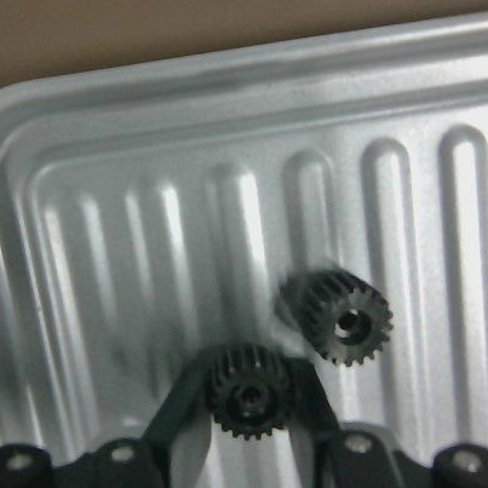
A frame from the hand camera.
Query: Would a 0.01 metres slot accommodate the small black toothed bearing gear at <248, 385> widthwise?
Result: No
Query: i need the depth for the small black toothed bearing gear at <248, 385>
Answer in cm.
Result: About 14.7 centimetres
